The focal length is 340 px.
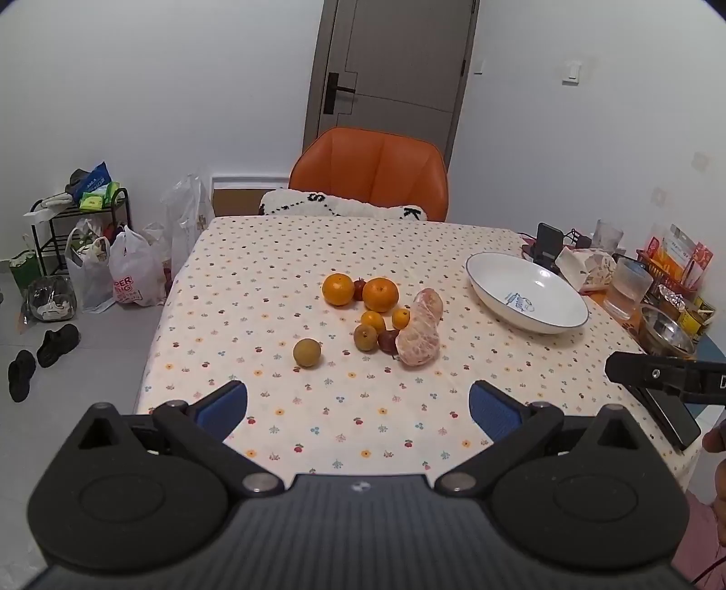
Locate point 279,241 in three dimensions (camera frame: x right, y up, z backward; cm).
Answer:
(-13.5, 10.3, -54.4)

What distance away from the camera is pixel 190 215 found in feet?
4.830

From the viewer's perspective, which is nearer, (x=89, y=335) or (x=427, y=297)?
(x=427, y=297)

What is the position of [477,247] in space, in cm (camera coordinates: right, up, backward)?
(23.8, 11.5, -65.4)

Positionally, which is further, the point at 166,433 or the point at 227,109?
the point at 227,109

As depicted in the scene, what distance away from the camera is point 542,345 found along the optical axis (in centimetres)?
40.3

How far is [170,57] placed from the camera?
1.179 meters

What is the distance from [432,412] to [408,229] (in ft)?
1.516

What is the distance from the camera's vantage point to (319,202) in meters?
0.909

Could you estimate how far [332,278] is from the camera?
0.403 meters

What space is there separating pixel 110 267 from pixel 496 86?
2080 millimetres

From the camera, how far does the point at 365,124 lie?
5.515 ft

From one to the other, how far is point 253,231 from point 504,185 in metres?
1.345

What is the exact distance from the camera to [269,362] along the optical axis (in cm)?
31.5

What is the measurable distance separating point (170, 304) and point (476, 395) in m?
0.367

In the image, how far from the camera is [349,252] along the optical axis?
54.3 centimetres

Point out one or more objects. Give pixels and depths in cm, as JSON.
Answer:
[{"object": "floral tablecloth", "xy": [282, 272], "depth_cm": 46.2}, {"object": "brownish round fruit", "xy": [365, 337], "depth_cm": 34.0}, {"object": "empty white bowl", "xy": [526, 292], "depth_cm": 50.9}, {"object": "orange chair", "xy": [370, 170], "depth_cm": 98.9}]

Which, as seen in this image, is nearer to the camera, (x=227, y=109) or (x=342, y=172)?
(x=342, y=172)
